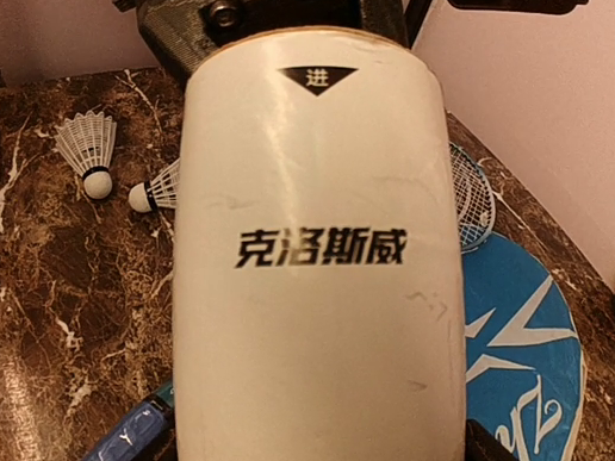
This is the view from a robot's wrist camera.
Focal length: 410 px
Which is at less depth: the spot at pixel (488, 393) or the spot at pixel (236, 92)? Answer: spot at pixel (236, 92)
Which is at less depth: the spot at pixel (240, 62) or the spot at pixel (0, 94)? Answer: spot at pixel (240, 62)
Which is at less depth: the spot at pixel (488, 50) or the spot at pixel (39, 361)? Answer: spot at pixel (39, 361)
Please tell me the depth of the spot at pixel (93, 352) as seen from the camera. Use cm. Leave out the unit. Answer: 25.4
